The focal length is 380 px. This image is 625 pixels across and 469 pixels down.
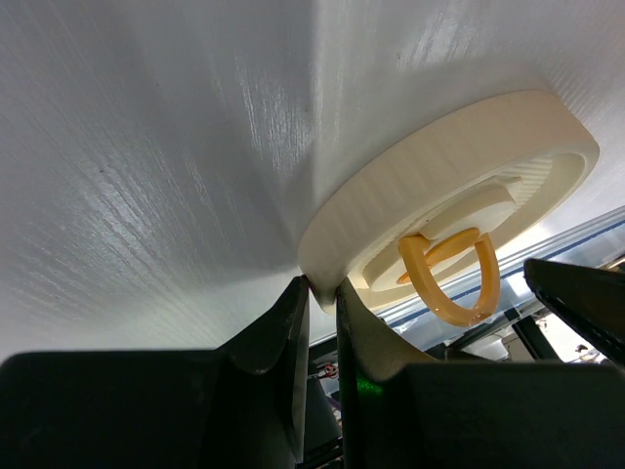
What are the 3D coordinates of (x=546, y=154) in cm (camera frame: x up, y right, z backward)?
(2.2, 6.2, -10.3)

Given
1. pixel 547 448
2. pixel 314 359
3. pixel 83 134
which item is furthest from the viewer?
pixel 314 359

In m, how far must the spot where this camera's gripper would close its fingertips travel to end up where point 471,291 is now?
0.296

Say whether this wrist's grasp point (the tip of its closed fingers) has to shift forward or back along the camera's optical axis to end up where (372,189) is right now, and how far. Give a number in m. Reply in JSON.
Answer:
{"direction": "back", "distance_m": 0.042}

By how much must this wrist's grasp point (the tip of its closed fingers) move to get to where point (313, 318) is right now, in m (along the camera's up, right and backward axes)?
(-0.032, -0.003, -0.086)

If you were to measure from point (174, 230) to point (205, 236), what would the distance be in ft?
0.035

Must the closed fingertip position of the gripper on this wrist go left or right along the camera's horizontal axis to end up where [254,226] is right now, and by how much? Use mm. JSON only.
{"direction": "left", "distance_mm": 19}

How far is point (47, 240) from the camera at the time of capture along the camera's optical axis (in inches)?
3.19

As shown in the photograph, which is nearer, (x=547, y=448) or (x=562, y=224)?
(x=547, y=448)

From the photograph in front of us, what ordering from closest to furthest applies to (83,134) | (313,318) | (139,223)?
(83,134) → (139,223) → (313,318)

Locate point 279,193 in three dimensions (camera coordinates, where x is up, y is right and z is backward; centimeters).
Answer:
(1.1, -1.0, -10.3)

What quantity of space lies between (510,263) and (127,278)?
353mm

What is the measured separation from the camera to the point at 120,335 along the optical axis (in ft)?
0.456

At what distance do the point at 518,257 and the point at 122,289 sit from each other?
34.8 cm

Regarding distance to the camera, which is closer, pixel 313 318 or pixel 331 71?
pixel 331 71

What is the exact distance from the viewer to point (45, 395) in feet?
0.106

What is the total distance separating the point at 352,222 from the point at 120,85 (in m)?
0.069

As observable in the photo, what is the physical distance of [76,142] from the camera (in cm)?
6.4

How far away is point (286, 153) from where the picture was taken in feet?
0.295

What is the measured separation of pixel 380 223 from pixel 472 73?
44mm

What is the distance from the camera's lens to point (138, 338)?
0.148 meters

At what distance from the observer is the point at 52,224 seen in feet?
0.254

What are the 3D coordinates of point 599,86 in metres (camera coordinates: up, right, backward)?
(0.050, 0.095, -0.127)

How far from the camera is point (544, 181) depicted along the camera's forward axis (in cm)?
14.8

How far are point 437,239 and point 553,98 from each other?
5.7cm

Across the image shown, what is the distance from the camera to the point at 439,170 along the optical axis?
0.328 ft

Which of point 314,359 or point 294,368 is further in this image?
point 314,359
